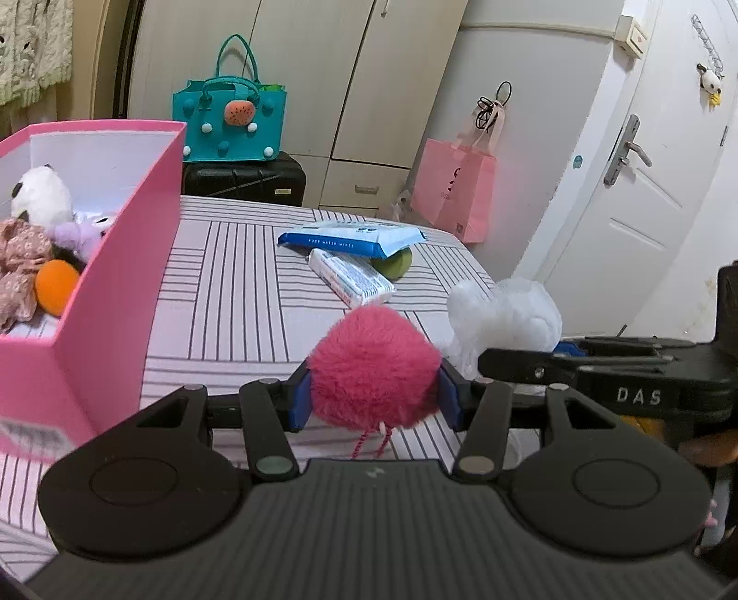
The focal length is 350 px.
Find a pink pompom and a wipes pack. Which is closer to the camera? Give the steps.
Pink pompom: at (375, 367), depth: about 13.4 cm
Wipes pack: at (375, 240), depth: about 29.8 cm
Comparison: 13.4 < 29.8
Closer: pink pompom
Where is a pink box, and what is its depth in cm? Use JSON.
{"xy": [106, 355], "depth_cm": 11.5}
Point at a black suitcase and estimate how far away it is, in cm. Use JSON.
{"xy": [277, 180], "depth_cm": 89.8}
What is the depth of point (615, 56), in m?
0.531
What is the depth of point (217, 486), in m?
0.048
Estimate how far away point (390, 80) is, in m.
1.050
